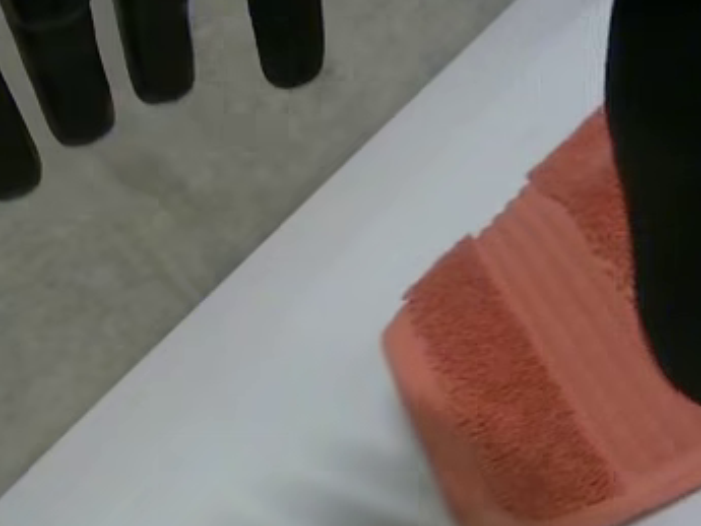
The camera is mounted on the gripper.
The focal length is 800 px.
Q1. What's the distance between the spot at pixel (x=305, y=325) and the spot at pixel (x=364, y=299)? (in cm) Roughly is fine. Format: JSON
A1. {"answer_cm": 4}

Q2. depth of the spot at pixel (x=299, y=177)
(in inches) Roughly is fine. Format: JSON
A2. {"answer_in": 27}

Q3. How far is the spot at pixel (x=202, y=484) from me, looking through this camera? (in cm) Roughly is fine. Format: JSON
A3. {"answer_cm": 35}

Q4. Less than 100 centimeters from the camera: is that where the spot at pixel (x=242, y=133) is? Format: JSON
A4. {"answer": true}

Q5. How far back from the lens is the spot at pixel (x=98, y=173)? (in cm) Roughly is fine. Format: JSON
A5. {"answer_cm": 58}

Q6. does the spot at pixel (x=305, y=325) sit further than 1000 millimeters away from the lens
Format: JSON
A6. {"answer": false}

